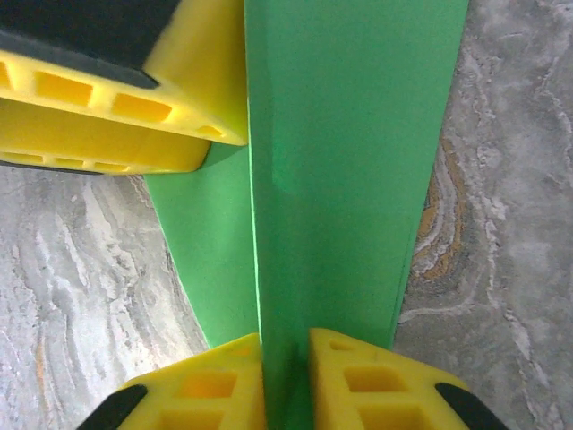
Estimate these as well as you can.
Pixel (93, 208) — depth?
128 mm.

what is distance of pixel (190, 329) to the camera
107 mm.

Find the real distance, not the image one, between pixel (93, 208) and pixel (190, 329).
60 mm.

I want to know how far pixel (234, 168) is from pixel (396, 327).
68 mm.

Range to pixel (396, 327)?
93 mm.

